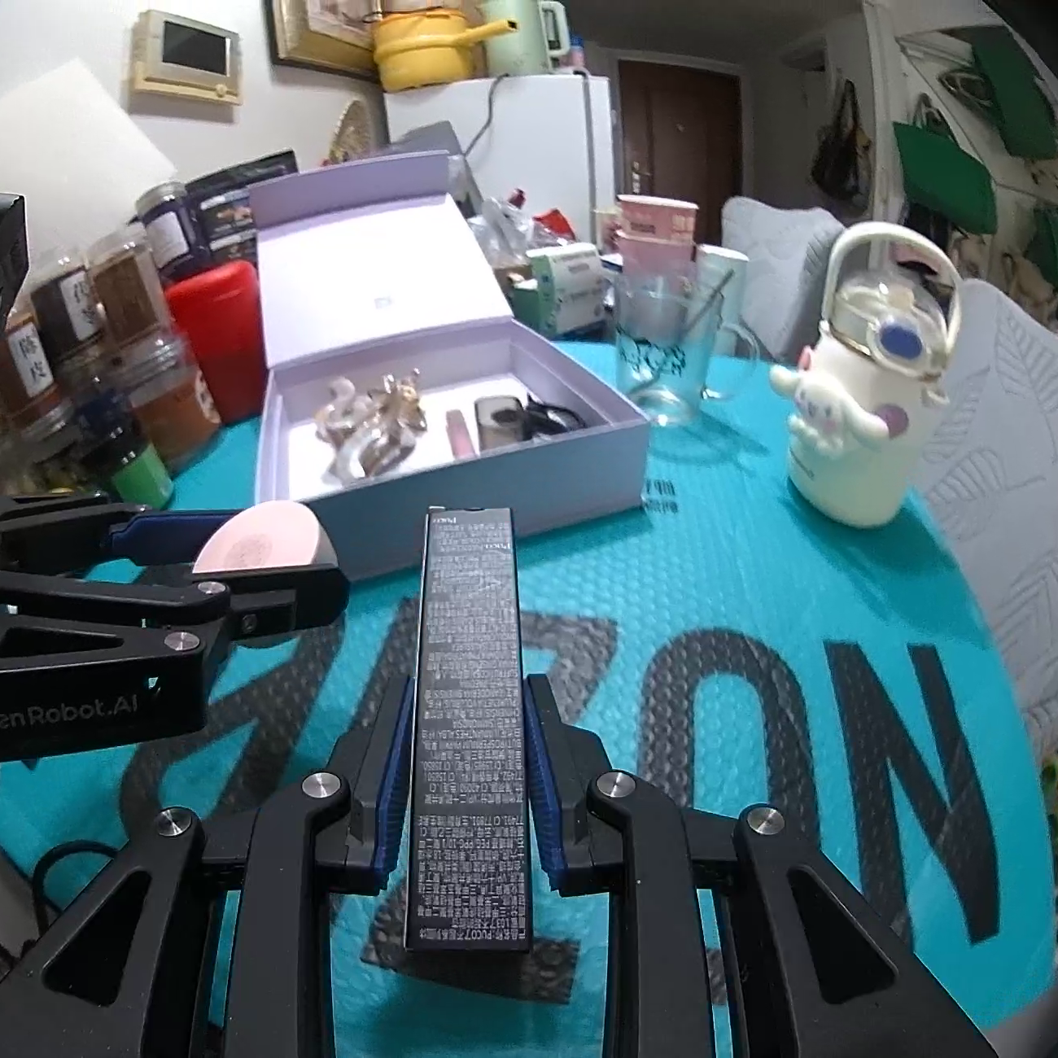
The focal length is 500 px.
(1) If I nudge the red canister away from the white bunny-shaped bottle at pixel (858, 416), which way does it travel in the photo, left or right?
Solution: left
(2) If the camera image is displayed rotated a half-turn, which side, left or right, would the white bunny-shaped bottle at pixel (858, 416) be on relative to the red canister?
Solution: left
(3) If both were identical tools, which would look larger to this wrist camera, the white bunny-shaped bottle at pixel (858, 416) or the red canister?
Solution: the white bunny-shaped bottle
